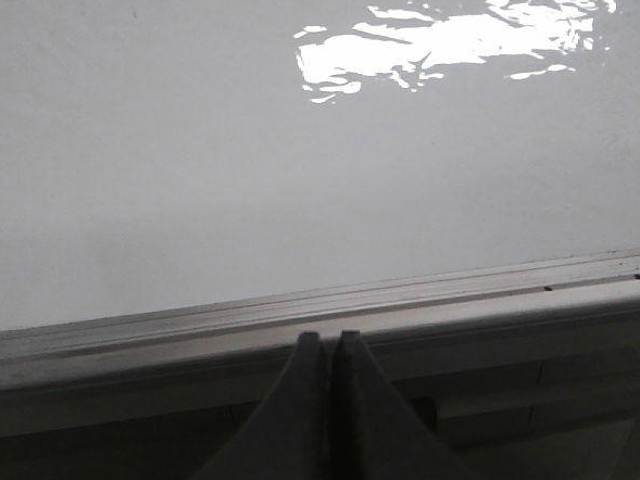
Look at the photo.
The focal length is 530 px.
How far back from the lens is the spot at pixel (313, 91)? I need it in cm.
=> 20.2cm
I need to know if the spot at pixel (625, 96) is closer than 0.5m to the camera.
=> yes
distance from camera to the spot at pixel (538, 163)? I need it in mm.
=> 198mm
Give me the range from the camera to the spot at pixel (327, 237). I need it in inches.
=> 7.6in
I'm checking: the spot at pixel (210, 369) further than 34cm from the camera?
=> no
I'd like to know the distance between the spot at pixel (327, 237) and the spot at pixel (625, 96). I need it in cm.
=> 12.7cm
